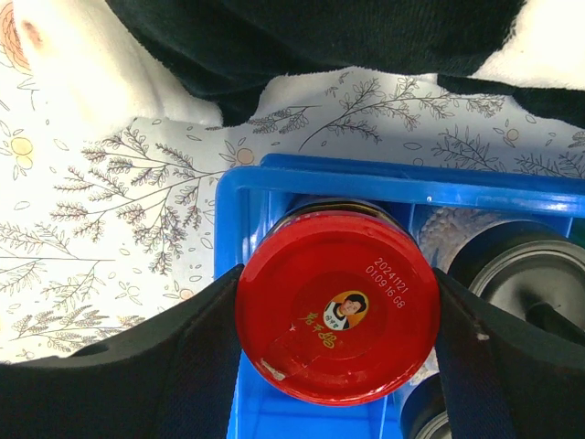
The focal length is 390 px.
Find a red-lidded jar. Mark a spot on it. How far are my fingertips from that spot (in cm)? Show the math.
Where the fingertips would meet: pixel (340, 273), depth ≈ 14.9 cm
Red-lidded jar: pixel (337, 305), depth ≈ 12.6 cm
Forward = object depth − fingertip depth = 12.6 − 14.9 = -2.3 cm
Right of the fingertips ≈ -0.1 cm
Down from the fingertips ≈ 0.7 cm
Straight-line distance = √(forward² + right² + down²) = √((-2.3)² + (-0.1)² + 0.7²) = 2.4 cm
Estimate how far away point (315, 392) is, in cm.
12.9
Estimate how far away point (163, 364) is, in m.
0.073
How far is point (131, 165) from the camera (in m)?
0.247
